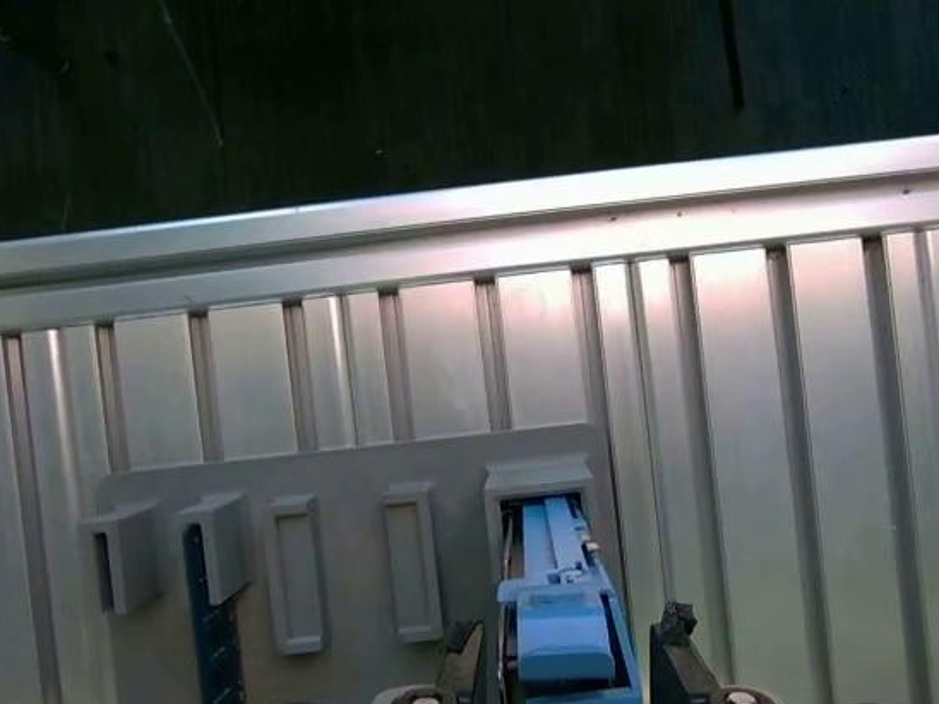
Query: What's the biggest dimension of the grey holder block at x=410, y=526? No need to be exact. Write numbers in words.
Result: Sixty-one millimetres
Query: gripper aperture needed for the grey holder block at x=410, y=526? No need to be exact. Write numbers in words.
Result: Eighteen millimetres
